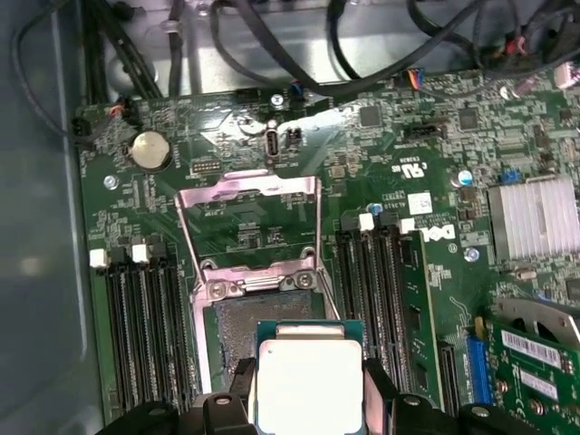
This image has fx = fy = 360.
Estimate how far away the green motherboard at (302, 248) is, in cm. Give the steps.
Physical size: about 22.1 cm
Opposite edges: (91, 253), (498, 244)
Size in the image = sqrt((498 - 91)^2 + (253 - 244)^2) = 407 px
Distance = focal length * physical size / size in the image = 360 * 22.1 / 407 = 19.5 cm
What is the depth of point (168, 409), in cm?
10.0
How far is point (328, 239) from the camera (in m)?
0.200
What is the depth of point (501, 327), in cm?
17.6
